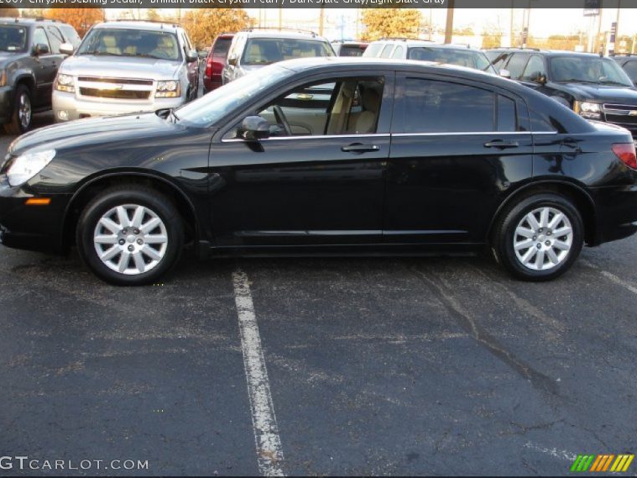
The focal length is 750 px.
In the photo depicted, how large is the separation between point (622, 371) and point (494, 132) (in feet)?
7.19

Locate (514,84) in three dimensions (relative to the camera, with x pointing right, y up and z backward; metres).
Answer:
(1.59, 1.25, -6.09)

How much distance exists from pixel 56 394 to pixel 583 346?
329 centimetres

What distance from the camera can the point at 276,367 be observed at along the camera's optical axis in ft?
14.4

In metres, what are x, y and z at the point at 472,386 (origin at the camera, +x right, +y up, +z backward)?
(0.88, -0.84, -4.29)

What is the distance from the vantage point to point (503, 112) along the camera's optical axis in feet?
19.7

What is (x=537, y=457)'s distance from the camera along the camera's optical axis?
3609 mm

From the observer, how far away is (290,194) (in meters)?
5.60

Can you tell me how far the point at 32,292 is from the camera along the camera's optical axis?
17.7 feet

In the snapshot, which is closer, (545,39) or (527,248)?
(527,248)

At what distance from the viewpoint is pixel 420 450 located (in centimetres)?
360

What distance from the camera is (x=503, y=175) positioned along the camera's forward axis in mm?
5918

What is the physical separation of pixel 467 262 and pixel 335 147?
180 cm

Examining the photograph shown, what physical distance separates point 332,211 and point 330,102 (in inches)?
41.3

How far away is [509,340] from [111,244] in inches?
115

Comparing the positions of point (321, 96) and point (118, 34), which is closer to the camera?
point (321, 96)

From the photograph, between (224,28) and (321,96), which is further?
(224,28)

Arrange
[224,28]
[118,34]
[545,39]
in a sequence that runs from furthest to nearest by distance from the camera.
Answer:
[545,39] > [224,28] > [118,34]

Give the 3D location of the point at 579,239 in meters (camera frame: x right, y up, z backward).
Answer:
(2.14, 0.00, -6.15)

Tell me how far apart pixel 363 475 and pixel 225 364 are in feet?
4.35

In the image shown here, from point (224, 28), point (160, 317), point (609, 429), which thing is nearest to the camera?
point (609, 429)

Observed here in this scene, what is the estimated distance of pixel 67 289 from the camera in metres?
5.50

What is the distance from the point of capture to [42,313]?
502cm
